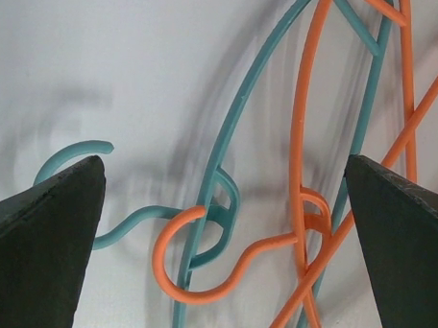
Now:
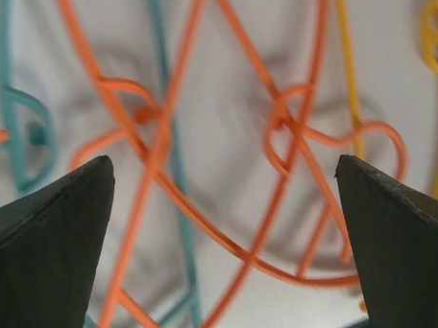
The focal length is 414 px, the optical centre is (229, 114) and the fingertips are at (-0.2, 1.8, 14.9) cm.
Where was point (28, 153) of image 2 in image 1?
[204, 227]
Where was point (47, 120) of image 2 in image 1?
[232, 202]
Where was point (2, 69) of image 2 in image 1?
[219, 146]
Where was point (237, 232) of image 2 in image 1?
out of view
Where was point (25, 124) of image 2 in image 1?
[211, 199]
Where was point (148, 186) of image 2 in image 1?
[295, 302]
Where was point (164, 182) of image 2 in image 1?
[310, 302]
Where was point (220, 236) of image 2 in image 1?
out of view
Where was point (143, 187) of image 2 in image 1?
[291, 302]
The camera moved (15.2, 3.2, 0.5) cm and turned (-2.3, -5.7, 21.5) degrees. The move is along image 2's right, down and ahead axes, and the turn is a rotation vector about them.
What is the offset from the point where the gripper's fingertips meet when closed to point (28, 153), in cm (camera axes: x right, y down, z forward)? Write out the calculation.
Match in image 1: (204, 227)
Lens distortion: small
With the camera's turn undone = (204, 227) rotated by (2.3, 5.7, -21.5) degrees = (284, 204)
Disparity in x = 284 - 28 = 256 px
Pixels from centre = 284 - 229 = 55 px
Depth = (focal length * move right - pixels from centre * move ahead) / disparity = (414 * 15.2 - 55 * 0.5) / 256 = (6292.8 - 27.5) / 256 = 6265.3 / 256 = 24.5 cm
Right of the camera = (x - centre x) * depth / focal length = (28 - 229) * 24.5 / 414 = -11.9 cm
Down from the camera = (y - centre y) * depth / focal length = (153 - 114) * 24.5 / 414 = 2.3 cm
From the fingertips = (right, down, depth) - fingertips = (-11.9, 2.3, 24.5) - (-0.2, 1.8, 14.9) = (-11.7, 0.5, 9.6) cm
Between the fingers? no
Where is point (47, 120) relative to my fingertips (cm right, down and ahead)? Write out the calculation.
Match in image 1: (232, 202)
Lens distortion: small
With the camera's turn undone = (232, 202) rotated by (2.3, 5.7, -21.5) degrees = (301, 171)
Disparity in x = 301 - 47 = 254 px
Pixels from centre = 301 - 229 = 72 px
Depth = (focal length * move right - pixels from centre * move ahead) / disparity = (414 * 15.2 - 72 * 0.5) / 254 = (6292.8 - 36) / 254 = 6256.8 / 254 = 24.6 cm
Right of the camera = (x - centre x) * depth / focal length = (47 - 229) * 24.6 / 414 = -10.8 cm
Down from the camera = (y - centre y) * depth / focal length = (120 - 114) * 24.6 / 414 = 0.4 cm
From the fingertips = (right, down, depth) - fingertips = (-10.8, 0.4, 24.6) - (-0.2, 1.8, 14.9) = (-10.6, -1.4, 9.7) cm
Between the fingers? no
